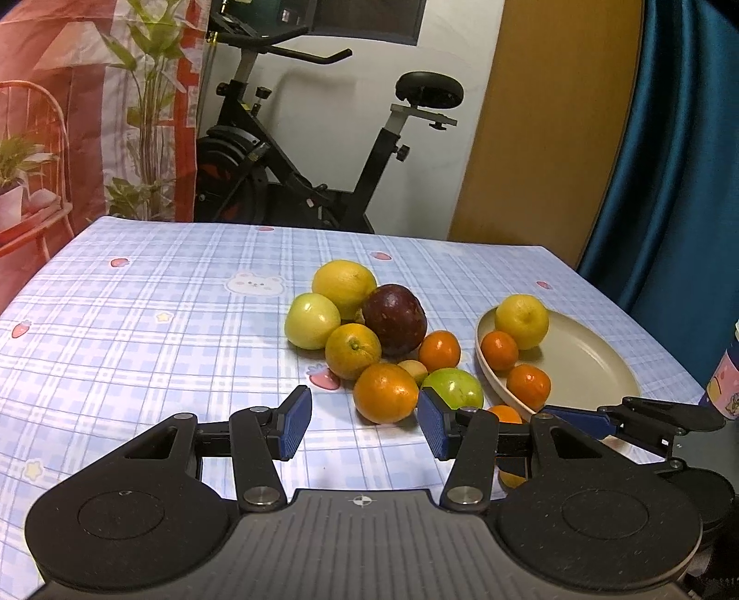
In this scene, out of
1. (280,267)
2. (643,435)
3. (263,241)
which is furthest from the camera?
(263,241)

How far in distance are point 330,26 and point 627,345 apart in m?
1.56

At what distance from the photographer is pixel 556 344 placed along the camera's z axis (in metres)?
0.35

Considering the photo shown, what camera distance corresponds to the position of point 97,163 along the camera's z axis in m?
0.64

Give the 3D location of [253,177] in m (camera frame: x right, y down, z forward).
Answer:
(-0.382, -0.465, 1.101)

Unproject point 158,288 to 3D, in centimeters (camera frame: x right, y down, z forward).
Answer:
(-21.7, -2.4, 32.2)

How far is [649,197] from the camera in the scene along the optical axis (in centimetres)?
50.9

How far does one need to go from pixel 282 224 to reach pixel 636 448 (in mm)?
1200

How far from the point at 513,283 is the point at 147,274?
493 mm

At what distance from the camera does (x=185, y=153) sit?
95.1 cm

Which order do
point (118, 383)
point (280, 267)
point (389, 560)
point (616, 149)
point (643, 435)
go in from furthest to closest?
point (616, 149)
point (280, 267)
point (118, 383)
point (643, 435)
point (389, 560)

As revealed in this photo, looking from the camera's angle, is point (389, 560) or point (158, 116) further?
point (158, 116)

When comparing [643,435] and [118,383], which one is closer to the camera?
[643,435]

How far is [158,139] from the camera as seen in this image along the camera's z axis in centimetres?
81.4

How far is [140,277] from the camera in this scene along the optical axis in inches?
13.11

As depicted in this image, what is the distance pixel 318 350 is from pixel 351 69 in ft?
4.12

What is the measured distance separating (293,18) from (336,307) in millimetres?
1577

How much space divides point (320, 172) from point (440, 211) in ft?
1.70

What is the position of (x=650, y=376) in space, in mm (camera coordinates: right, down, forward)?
(387, 88, 338)

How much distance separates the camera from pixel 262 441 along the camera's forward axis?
8.2cm

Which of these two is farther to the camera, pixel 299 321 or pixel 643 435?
pixel 299 321

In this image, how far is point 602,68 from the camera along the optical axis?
17.49 inches

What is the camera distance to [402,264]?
46.8 cm
